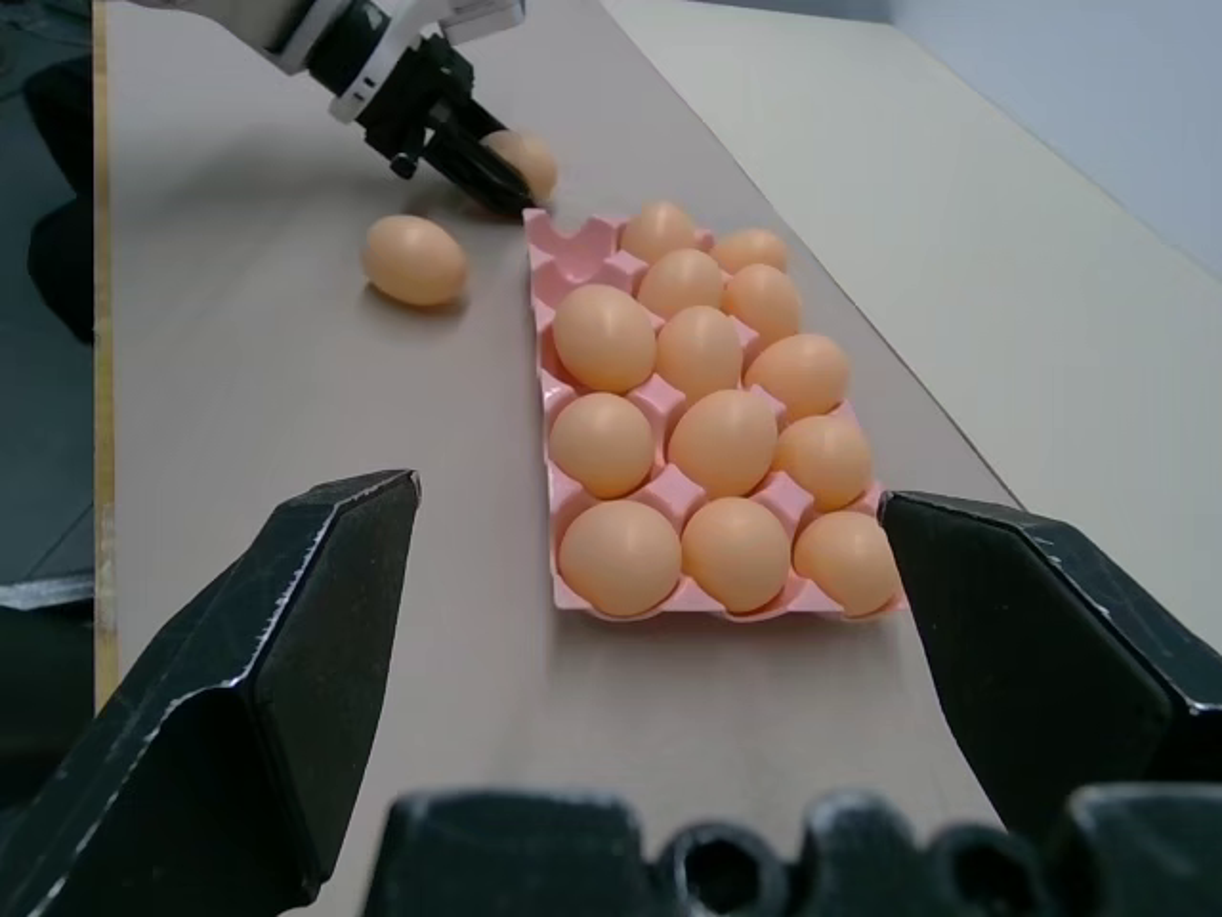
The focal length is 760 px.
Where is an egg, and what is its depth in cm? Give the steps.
Pixel: (617, 558)
Endpoints: (577, 520), (668, 593)
Apparent span = √((668 - 577)² + (593 - 520)²) = 117 px
Physical span ≈ 3.9 cm
Depth = focal length · physical span / apparent span = 760 · 3.9 / 117 = 25.3 cm
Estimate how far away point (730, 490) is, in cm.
28.7
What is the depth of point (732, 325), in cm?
32.4
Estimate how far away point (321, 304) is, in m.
0.34
